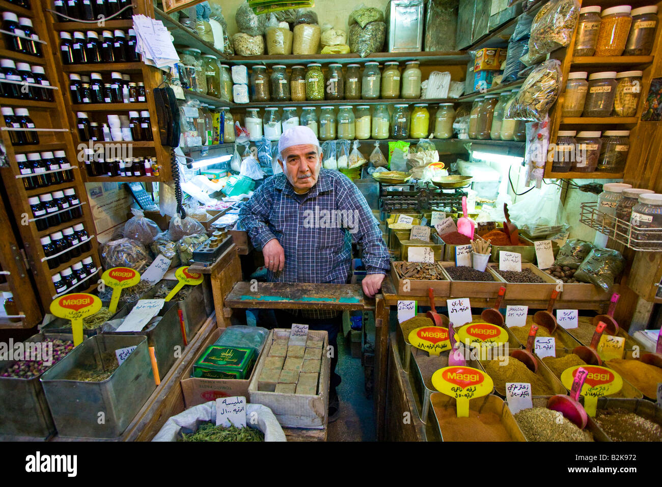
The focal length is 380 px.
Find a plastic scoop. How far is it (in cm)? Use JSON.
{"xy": [572, 401], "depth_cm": 114.6}
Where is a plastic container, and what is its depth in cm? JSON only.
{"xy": [600, 95], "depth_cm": 157.4}
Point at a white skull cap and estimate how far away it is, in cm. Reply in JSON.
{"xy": [297, 138], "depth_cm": 179.3}
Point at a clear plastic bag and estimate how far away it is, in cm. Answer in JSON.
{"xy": [536, 92], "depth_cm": 160.7}
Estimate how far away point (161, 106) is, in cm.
179.7
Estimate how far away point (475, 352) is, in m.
1.395
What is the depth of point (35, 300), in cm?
157.0
